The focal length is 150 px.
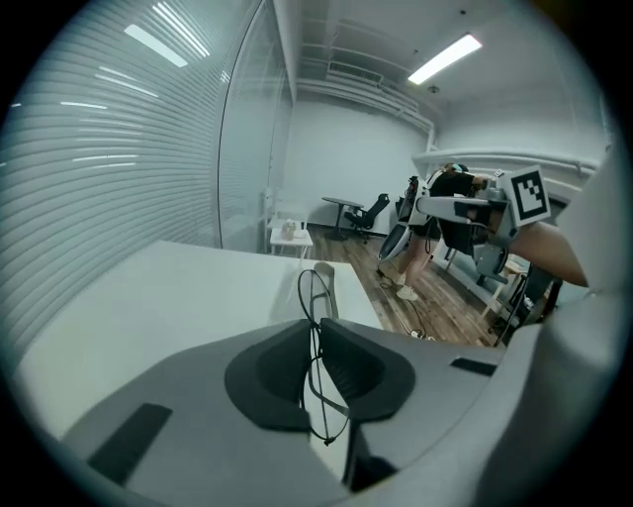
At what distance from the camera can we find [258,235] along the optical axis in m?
1.58

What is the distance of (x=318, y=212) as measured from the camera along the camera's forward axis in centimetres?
284.9

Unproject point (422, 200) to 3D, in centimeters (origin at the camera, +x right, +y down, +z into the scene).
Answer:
(16.8, -7.6, 19.4)

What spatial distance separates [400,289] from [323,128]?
278.3 cm

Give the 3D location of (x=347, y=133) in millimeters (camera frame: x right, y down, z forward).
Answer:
(607, -2107, 2249)

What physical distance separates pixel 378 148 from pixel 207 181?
298.3 centimetres

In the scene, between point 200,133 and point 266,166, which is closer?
point 200,133

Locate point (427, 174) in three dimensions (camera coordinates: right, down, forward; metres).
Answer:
(2.506, -1.657, 2.605)

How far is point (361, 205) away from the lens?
2.30 m

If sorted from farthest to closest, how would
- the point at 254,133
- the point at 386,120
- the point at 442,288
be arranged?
the point at 386,120
the point at 442,288
the point at 254,133

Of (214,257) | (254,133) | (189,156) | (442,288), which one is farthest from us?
(442,288)

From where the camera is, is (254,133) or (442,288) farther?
(442,288)

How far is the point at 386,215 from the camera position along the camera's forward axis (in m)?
2.99

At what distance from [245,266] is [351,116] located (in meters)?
3.16

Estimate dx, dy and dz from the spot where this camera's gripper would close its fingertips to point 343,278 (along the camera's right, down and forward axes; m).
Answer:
(0.059, 0.012, 0.218)

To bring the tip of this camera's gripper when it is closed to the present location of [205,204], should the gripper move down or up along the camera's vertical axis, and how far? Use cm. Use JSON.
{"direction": "up", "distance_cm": 26.8}

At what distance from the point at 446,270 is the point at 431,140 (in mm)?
2467

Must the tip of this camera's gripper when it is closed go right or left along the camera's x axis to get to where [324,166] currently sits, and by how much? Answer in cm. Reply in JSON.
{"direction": "right", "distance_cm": 18.9}

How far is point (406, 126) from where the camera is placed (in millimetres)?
2180

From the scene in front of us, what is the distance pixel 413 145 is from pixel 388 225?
1.82 meters

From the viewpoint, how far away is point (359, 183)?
2.67 meters

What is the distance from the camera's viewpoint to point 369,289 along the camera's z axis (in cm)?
146.8

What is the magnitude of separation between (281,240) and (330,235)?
60.63 inches

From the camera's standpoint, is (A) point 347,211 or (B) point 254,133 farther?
(A) point 347,211

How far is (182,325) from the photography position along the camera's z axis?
0.531 ft

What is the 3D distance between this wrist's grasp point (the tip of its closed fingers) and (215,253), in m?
0.34

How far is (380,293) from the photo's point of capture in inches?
56.31
